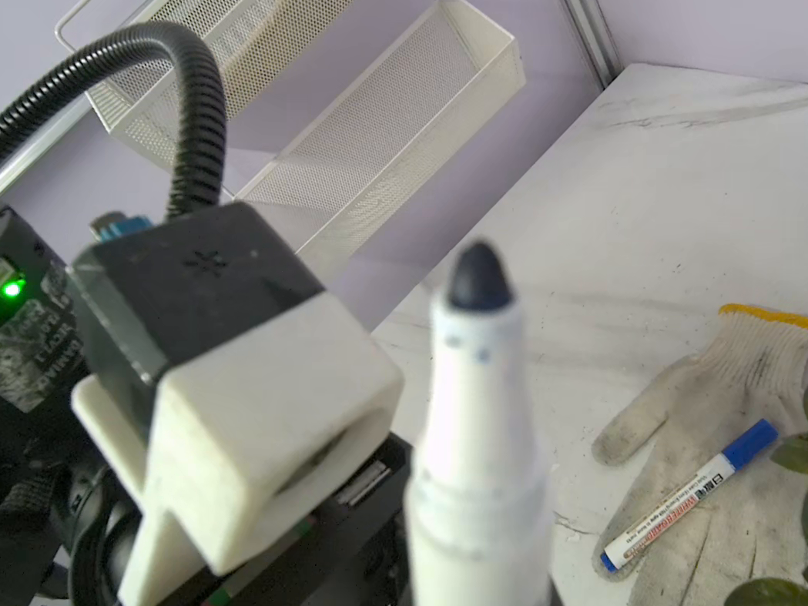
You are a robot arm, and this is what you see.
A gripper heading camera-left to come level with the white work glove halts here. Which error is this, stopped short or overshot?
(A) stopped short (B) overshot

(B)

Suppose another picture is butted against this photo's left edge. Is the white work glove nearer that shared border than the opposite edge?
(A) yes (B) no

(B)

